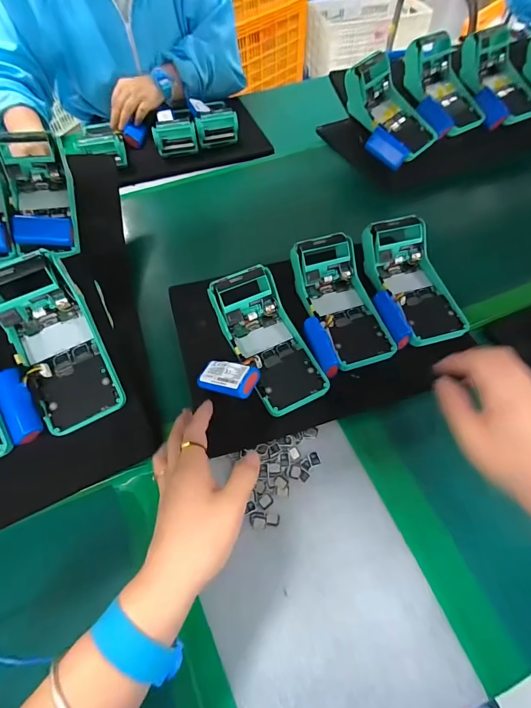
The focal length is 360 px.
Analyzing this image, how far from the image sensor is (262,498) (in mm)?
360

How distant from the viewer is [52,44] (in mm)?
678

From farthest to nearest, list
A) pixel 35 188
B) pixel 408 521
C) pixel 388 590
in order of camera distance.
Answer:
pixel 35 188
pixel 408 521
pixel 388 590

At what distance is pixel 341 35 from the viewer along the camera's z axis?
194.4 centimetres

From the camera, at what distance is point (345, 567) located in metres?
0.33

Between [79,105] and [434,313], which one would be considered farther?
[79,105]

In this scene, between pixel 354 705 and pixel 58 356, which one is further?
pixel 58 356

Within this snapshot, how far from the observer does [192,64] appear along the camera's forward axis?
71.4cm

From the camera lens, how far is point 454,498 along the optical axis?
36.4cm

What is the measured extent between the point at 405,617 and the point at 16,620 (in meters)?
0.39

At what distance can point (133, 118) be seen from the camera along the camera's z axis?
2.270ft

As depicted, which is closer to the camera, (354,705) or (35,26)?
(354,705)

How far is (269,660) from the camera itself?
0.958ft

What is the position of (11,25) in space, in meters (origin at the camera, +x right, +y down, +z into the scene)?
(-0.464, -0.600, 0.650)

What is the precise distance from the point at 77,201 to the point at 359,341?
1.469 ft

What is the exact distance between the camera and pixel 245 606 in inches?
12.31

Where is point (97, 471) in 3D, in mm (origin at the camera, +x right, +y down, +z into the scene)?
(-217, 151, 459)

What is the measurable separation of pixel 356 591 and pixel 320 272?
341mm

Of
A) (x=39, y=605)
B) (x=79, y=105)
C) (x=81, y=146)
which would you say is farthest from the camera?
(x=79, y=105)

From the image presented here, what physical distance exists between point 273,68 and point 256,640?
7.791ft

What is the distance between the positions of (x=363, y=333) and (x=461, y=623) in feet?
0.94

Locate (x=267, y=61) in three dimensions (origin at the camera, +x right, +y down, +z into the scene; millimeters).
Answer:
(11, -1516, 1844)

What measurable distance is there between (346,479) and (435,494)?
9.0 cm
